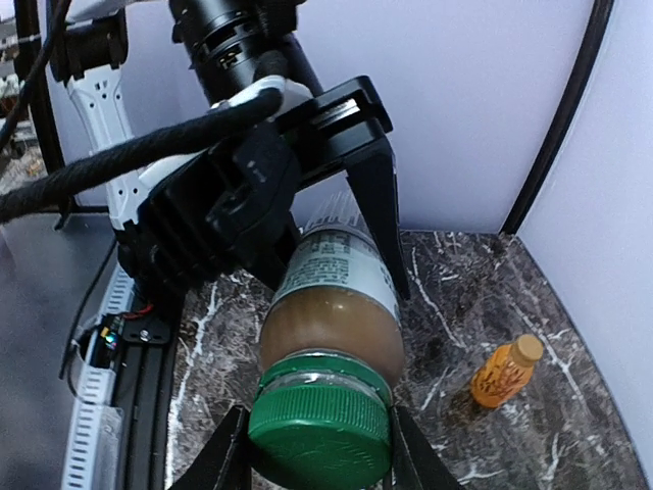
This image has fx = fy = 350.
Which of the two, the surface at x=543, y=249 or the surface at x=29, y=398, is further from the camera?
the surface at x=543, y=249

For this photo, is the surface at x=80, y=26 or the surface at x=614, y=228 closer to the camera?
the surface at x=80, y=26

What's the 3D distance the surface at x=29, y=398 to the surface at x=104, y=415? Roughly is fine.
122 mm

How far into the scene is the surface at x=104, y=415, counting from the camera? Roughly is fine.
337 mm

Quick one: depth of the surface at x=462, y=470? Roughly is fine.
348 mm

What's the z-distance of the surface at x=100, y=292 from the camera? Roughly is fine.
473 mm

